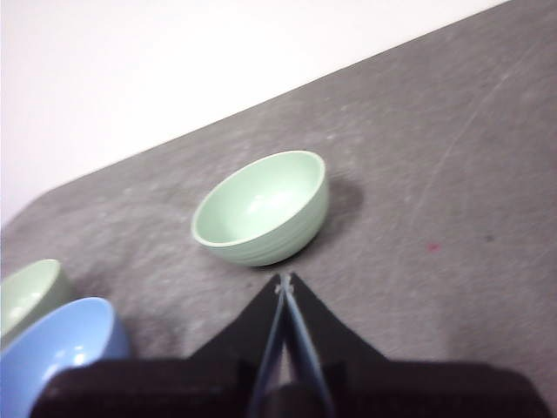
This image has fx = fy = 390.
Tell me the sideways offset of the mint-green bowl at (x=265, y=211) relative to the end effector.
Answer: Left: 19 mm
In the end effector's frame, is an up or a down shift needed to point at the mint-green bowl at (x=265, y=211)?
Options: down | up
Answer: down
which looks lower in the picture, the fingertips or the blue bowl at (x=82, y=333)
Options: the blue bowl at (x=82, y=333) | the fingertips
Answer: the blue bowl at (x=82, y=333)
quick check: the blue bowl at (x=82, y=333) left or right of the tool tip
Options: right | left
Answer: left
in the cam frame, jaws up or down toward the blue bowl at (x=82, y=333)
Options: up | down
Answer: down
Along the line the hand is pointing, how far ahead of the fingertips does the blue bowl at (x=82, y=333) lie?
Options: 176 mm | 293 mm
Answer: 176 mm
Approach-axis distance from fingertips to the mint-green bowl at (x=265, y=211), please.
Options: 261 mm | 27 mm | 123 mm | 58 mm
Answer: 261 mm
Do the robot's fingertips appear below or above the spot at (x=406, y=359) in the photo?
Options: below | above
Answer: above
